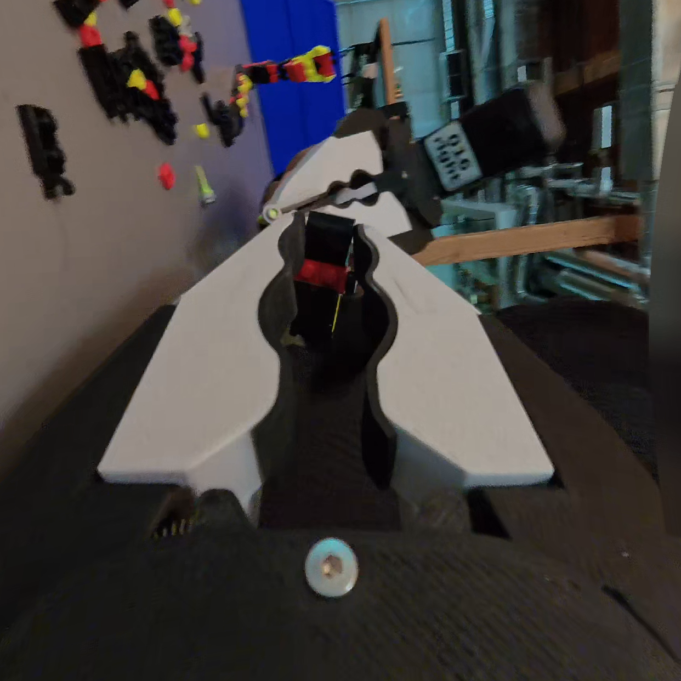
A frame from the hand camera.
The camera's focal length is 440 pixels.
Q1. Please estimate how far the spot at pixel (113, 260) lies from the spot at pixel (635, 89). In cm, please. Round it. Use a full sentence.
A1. The segment joining the spot at pixel (113, 260) and the spot at pixel (635, 89) has a length of 320 centimetres.

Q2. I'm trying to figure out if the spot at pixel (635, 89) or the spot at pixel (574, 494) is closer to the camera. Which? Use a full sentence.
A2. Comparing the spot at pixel (635, 89) with the spot at pixel (574, 494), the nearer to the camera is the spot at pixel (574, 494).

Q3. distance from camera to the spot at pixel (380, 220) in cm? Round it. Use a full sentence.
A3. The spot at pixel (380, 220) lies at roughly 23 centimetres from the camera.

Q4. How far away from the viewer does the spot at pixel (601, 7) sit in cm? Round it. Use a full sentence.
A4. From where the picture was taken, the spot at pixel (601, 7) is about 343 centimetres away.

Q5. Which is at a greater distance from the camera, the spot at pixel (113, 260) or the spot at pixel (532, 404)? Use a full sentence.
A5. Comparing the spot at pixel (532, 404) and the spot at pixel (113, 260), the more distant object is the spot at pixel (113, 260).

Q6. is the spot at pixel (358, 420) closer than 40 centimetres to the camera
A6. Yes.

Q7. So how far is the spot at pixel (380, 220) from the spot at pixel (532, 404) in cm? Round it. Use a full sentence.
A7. Between the spot at pixel (380, 220) and the spot at pixel (532, 404), the distance is 17 centimetres.

